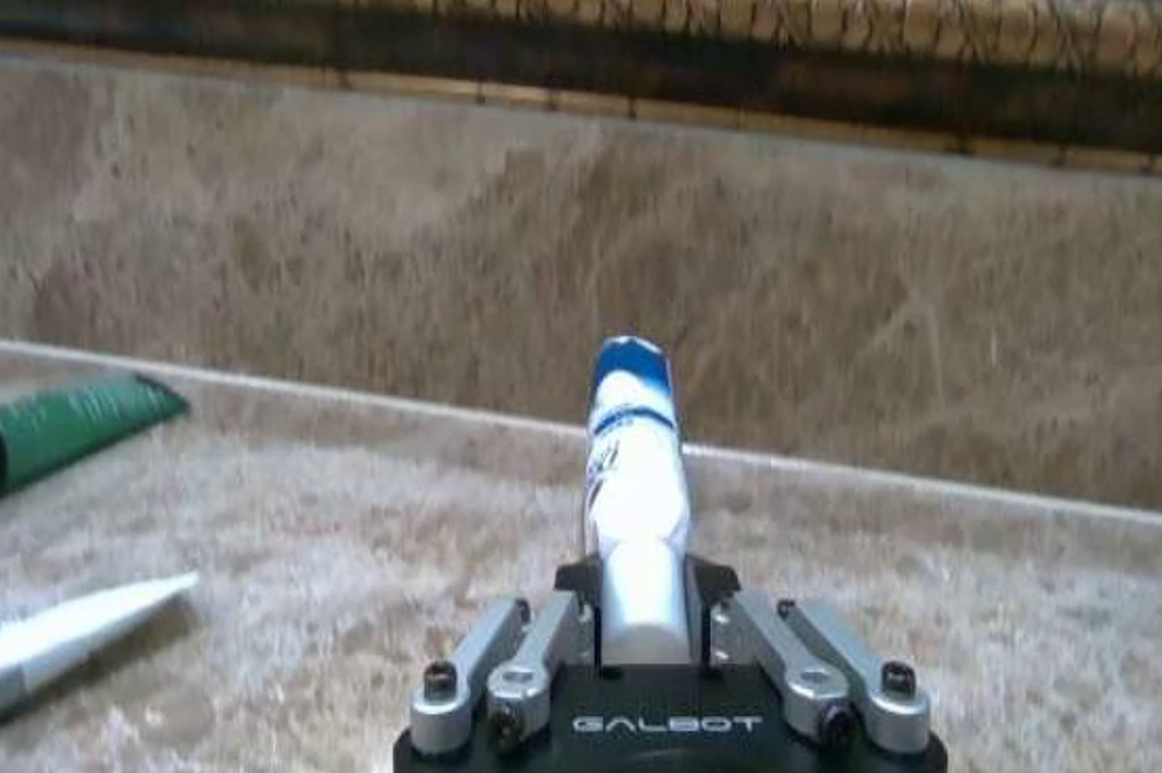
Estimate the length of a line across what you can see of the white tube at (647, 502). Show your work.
Real span ≈ 3.6 cm
Edge pixels: (585, 502), (690, 502)
Span in pixels = 690 - 585 = 105 px
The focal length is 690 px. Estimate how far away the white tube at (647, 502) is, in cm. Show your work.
Depth = focal length × real span / span in pixels = 690 × 3.6 / 105 = 23.7 cm
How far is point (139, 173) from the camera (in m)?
0.367
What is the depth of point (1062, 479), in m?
0.342
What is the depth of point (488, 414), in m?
0.372
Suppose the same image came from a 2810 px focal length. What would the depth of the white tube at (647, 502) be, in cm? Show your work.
Depth = focal length × real span / span in pixels = 2810 × 3.6 / 105 = 96.3 cm
